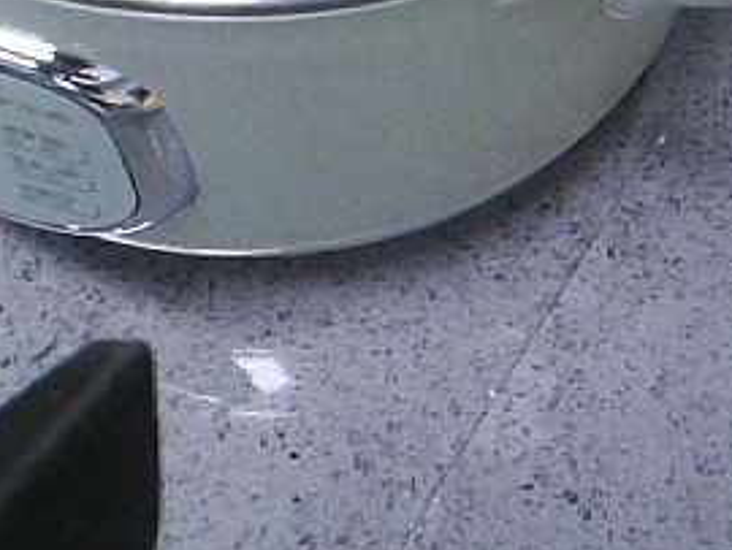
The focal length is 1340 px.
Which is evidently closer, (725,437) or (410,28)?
(410,28)

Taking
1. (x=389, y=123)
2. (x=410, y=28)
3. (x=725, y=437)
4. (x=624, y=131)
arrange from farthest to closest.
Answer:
(x=624, y=131), (x=725, y=437), (x=389, y=123), (x=410, y=28)

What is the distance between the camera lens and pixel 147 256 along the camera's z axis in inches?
14.34

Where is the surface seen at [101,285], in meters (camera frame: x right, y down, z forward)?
(-0.066, 0.002, 0.361)

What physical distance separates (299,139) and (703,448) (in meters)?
0.14

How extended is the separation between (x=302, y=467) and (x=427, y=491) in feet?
0.10

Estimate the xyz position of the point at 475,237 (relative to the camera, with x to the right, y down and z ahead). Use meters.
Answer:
(0.030, -0.010, 0.368)

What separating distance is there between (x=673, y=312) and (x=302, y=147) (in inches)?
5.16

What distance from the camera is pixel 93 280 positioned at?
1.187 feet

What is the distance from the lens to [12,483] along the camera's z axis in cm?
9.7

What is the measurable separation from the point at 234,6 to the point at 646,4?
0.09 m

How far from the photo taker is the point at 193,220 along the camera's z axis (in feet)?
0.99

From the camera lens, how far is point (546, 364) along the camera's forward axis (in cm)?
35.6

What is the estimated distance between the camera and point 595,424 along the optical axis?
350 millimetres

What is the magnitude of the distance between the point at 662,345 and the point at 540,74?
10.4cm

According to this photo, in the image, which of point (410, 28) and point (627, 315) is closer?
point (410, 28)

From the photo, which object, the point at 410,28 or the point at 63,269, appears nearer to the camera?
the point at 410,28

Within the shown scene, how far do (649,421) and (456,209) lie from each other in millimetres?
76

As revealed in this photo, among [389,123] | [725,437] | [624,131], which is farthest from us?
[624,131]

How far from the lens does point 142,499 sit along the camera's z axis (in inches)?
4.70

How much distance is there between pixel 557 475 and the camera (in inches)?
13.60

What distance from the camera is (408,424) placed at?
0.35 m

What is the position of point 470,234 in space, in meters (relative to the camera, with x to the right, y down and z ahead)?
(0.028, -0.011, 0.367)
